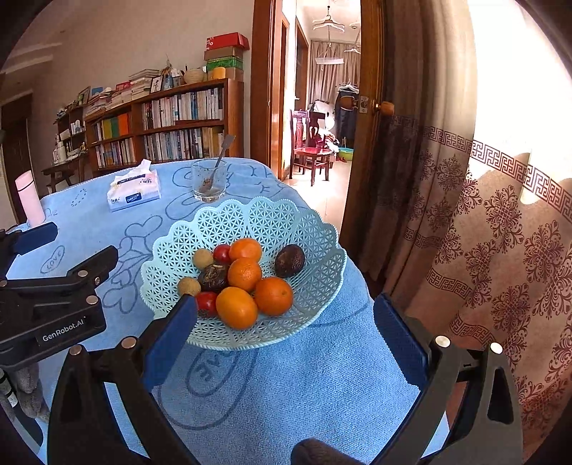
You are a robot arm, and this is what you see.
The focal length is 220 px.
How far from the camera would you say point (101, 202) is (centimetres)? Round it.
I'd estimate 41 centimetres.
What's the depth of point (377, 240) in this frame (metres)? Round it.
Roughly 1.08 metres.
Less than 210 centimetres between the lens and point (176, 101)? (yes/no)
yes
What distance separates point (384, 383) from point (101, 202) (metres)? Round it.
I'd say 0.64 metres.
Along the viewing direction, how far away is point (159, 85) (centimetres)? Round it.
I'd say 107 centimetres.
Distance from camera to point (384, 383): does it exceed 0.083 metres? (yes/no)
yes
